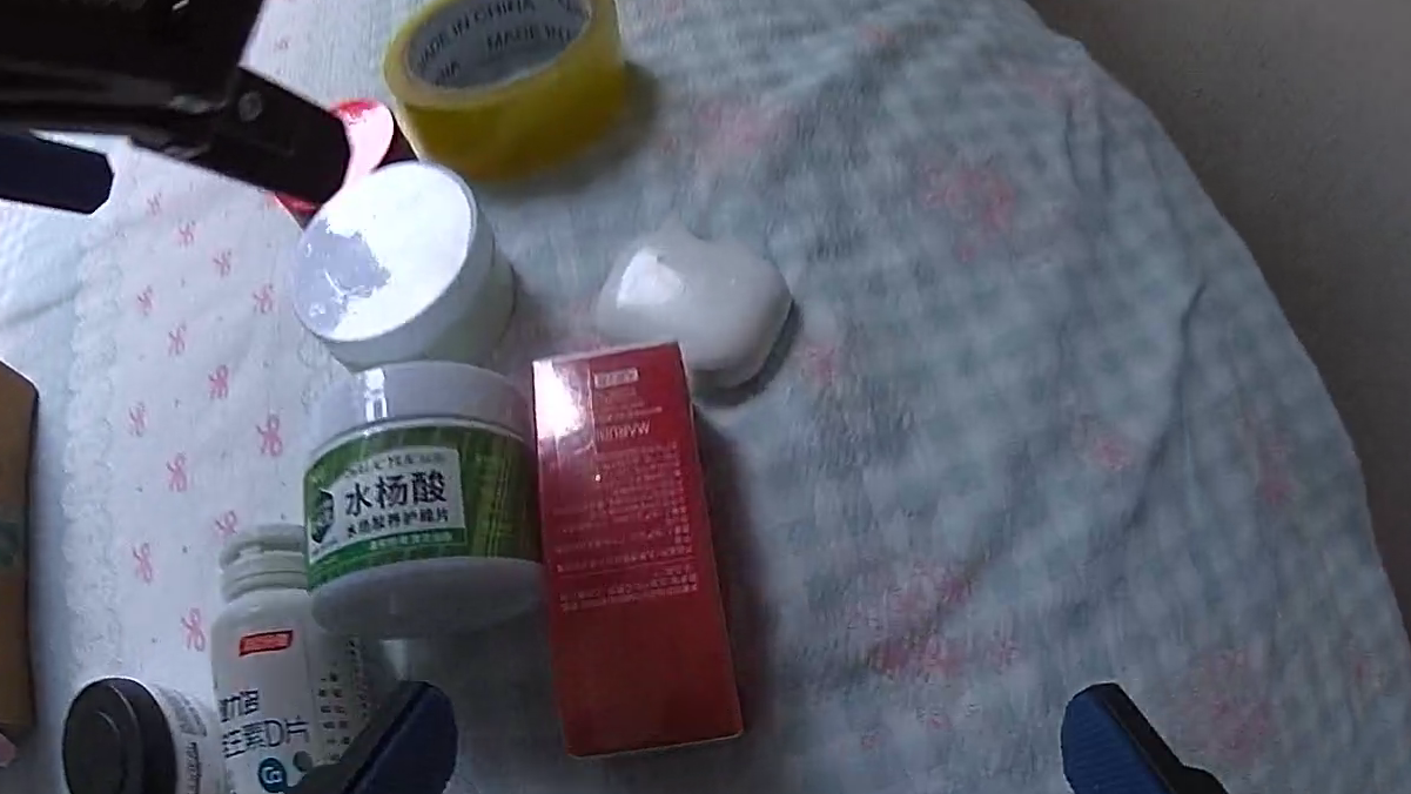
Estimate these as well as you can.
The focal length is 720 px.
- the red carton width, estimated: 39 mm
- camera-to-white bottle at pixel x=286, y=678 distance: 146 mm
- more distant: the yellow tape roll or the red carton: the yellow tape roll
